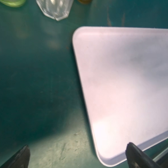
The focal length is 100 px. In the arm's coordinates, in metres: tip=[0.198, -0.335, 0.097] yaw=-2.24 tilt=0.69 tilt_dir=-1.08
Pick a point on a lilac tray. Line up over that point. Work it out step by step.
Lilac tray: at (135, 87)
Going straight down, the gripper lands at: (61, 130)
Error right in the image ≈ 0.179 m
Error up in the image ≈ 0.083 m
Image right, in the arm's axes = (cos(yaw), sin(yaw)) = (cos(-2.24), sin(-2.24)) = (-0.620, -0.784)
Image up, in the arm's axes = (-sin(yaw), cos(yaw)) = (0.784, -0.620)
Move = error right × image right + error up × image up = 0.179 × (-0.620, -0.784) + 0.083 × (0.784, -0.620) = (-0.046, -0.192) m
Target = tip + move = (0.198, -0.335) + (-0.046, -0.192) = (0.152, -0.527) m
Length of the move = √((-0.046)² + (-0.192)²) = 0.197 m
Lined up to begin with (within 0.02 m)? 0.197 ≥ 0.02, so no
